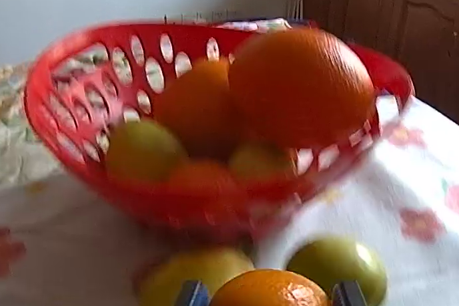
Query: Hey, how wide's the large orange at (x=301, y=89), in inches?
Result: 3.3 inches
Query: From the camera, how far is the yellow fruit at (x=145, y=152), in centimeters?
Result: 24.3 centimeters
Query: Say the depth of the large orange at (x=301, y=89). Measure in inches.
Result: 8.9 inches
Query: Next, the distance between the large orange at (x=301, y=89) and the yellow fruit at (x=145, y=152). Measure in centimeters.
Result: 10.2 centimeters
